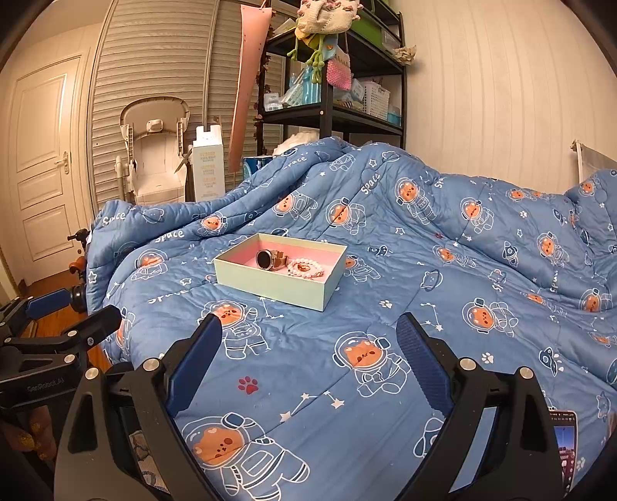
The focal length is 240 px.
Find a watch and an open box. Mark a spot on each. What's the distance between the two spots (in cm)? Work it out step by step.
Watch: pixel (272, 259), depth ~ 43.9 cm
Open box: pixel (270, 287), depth ~ 35.6 cm
Gap across the image ~ 4.0 cm
Depth gap = 43.9 - 35.6 = 8.3 cm
Total distance = sqrt(gap across the image**2 + depth gap**2) = sqrt(4.0**2 + 8.3**2) = 9.2 cm
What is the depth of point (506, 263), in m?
0.43
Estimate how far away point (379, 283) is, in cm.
41.3
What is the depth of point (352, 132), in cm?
148.6
